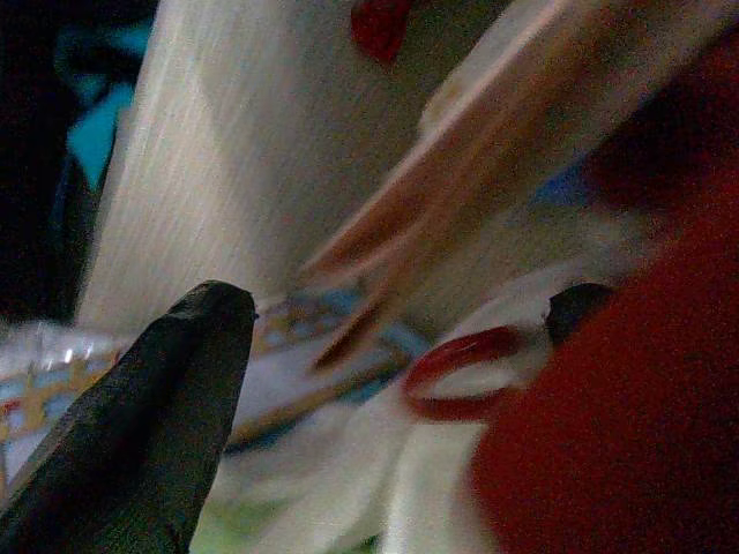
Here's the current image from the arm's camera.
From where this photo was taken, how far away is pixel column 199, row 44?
Pixel column 199, row 44 sits about 33.5 cm away.
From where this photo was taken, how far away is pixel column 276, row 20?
Pixel column 276, row 20 sits about 34.5 cm away.
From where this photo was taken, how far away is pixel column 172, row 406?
Pixel column 172, row 406 sits about 6.4 cm away.
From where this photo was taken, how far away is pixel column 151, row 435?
Pixel column 151, row 435 sits about 6.0 cm away.
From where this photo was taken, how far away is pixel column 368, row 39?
Pixel column 368, row 39 sits about 40.1 cm away.
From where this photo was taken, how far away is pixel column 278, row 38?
Pixel column 278, row 38 sits about 35.7 cm away.
